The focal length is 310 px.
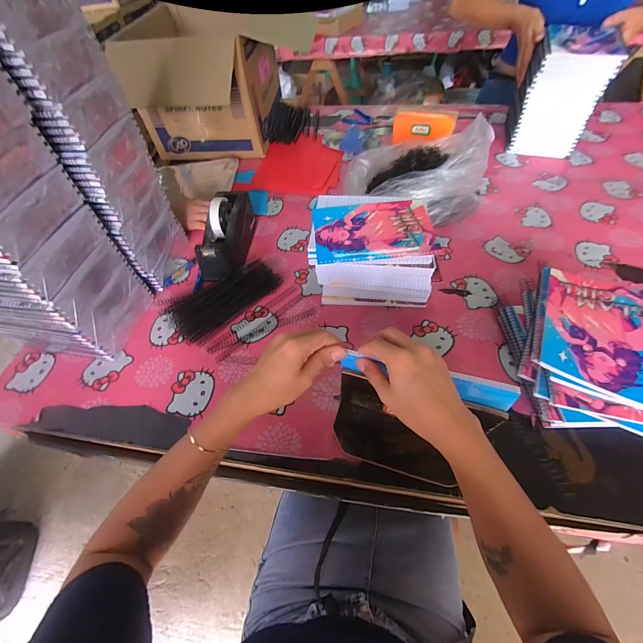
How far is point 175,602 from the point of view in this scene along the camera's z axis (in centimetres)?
106.9

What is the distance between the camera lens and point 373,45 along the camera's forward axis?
1785mm

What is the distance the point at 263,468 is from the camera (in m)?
0.469

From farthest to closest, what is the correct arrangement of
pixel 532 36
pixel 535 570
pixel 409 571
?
pixel 532 36 > pixel 409 571 > pixel 535 570

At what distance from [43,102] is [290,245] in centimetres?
45.5

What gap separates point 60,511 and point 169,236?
4.330 feet

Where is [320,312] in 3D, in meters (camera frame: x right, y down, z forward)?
(-0.003, -0.017, 0.608)

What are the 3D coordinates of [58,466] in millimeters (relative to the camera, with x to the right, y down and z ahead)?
(-1130, 621, 1326)

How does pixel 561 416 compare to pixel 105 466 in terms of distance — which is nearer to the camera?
pixel 561 416

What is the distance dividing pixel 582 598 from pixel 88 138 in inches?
31.11

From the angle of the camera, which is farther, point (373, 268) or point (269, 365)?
point (373, 268)

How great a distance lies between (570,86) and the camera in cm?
76.1

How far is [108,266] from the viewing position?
528 millimetres

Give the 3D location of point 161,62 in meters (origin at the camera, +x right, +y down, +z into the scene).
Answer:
(-0.407, -0.657, 0.777)

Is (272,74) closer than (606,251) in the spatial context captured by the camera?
No

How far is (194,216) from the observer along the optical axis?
75.7cm

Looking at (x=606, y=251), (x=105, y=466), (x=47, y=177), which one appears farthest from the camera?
(x=105, y=466)

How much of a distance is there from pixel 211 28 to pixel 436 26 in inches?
56.55

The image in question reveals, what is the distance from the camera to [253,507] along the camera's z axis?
3.977 feet

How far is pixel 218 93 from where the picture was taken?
84.7 centimetres

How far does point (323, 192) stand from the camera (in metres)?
0.848

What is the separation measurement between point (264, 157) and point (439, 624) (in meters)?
1.142

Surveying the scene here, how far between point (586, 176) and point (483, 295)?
53.7 cm
